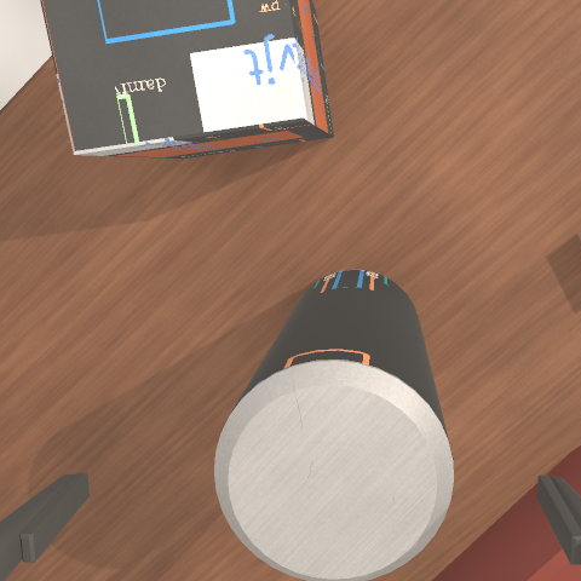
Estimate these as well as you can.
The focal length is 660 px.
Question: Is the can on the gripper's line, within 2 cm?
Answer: yes

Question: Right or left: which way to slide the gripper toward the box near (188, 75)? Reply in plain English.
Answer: Left for the box near (188, 75).

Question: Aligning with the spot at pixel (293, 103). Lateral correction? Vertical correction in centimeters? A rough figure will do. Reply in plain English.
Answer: Approximately 1 cm left and 8 cm up.

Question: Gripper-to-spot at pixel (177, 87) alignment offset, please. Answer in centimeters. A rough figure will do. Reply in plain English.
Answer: Adjust 4 cm left and 8 cm up.

